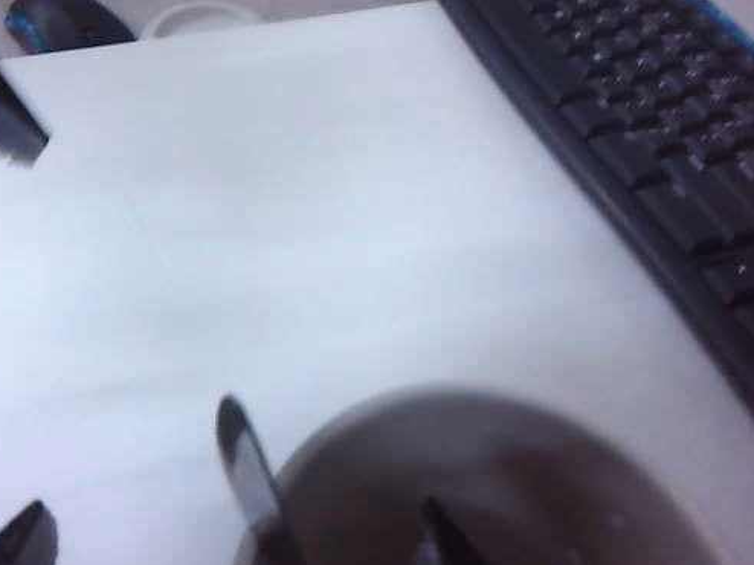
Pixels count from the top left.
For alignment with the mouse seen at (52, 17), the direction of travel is left.
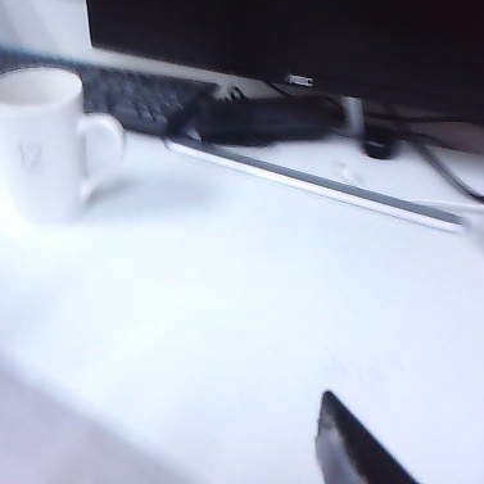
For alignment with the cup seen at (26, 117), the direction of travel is left.
